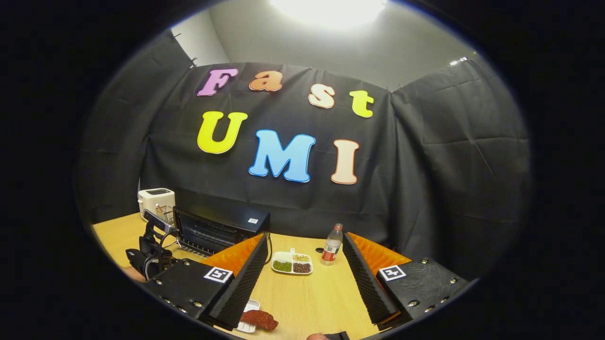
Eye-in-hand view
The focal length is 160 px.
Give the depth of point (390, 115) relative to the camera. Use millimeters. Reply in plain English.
Point (390, 115) sits 1045 mm from the camera.
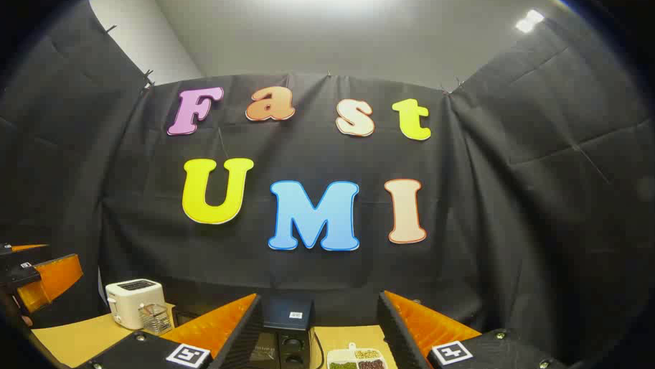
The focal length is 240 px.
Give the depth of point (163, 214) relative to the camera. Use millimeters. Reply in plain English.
Point (163, 214) sits 833 mm from the camera.
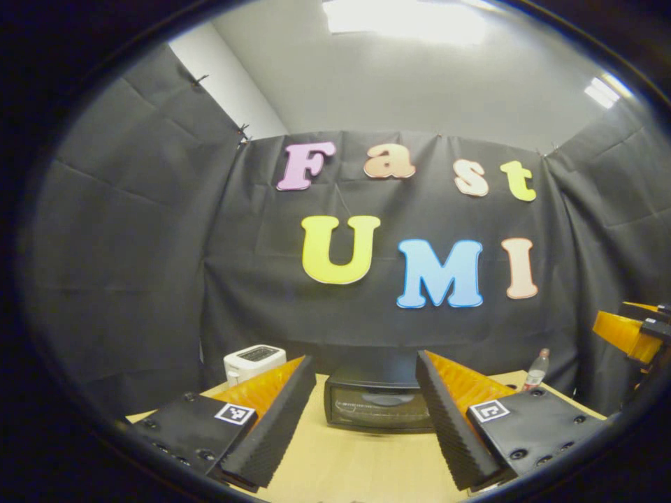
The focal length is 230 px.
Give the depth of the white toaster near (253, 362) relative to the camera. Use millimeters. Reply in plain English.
The white toaster near (253, 362) sits 590 mm from the camera.
